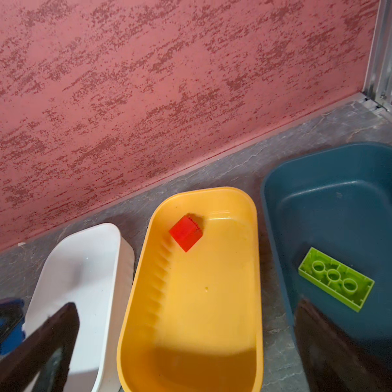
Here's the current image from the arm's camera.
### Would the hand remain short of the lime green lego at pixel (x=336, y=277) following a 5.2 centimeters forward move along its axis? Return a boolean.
True

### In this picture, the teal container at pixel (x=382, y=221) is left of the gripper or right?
Right.

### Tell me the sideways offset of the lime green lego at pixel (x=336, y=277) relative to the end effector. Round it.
17 centimeters to the right.

